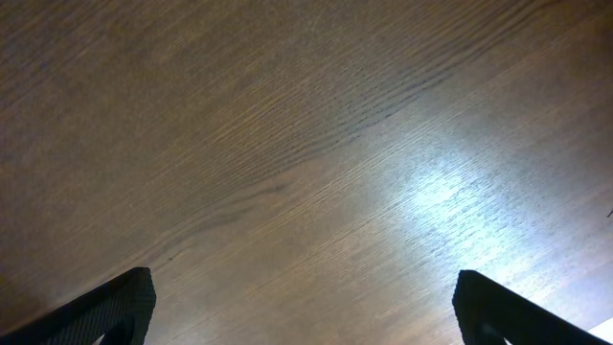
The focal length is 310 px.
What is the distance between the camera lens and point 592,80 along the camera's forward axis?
0.27 metres

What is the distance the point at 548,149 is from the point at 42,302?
1.600 feet

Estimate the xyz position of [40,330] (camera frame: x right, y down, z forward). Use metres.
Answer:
(-0.050, 0.030, 0.059)

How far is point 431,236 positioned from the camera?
0.30 metres

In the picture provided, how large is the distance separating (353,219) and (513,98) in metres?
0.17

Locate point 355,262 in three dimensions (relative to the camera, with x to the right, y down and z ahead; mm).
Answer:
(51, 89, 305)

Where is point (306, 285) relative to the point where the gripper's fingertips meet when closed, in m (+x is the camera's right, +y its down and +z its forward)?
(0.003, 0.078, 0.213)

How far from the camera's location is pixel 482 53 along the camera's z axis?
25.1cm

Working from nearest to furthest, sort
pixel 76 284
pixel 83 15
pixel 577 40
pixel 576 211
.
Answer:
pixel 83 15 < pixel 577 40 < pixel 76 284 < pixel 576 211

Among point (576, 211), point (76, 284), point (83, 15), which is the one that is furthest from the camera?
point (576, 211)

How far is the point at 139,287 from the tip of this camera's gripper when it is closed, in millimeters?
47

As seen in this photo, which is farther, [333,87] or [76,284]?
[76,284]

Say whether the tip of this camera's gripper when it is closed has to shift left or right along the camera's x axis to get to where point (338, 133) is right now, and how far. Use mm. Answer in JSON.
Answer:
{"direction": "right", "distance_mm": 29}

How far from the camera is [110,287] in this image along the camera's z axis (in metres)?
0.08

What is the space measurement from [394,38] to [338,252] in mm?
194

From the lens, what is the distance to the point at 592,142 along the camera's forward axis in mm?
290

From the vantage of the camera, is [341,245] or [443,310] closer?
[341,245]

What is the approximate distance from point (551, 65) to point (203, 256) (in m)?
0.35

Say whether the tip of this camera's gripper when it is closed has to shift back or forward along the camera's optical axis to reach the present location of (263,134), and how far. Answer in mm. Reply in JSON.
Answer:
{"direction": "forward", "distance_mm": 159}

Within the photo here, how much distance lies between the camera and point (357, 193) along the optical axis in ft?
0.92

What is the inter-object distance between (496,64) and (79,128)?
0.34m

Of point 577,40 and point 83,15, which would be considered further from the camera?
point 577,40

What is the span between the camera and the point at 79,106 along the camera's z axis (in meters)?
0.23

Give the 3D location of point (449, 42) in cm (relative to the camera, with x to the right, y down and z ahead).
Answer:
(11.6, -10.2, 24.5)

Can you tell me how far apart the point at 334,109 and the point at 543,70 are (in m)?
0.18

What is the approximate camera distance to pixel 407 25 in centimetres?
23.7

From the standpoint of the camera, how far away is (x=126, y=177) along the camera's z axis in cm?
25.3
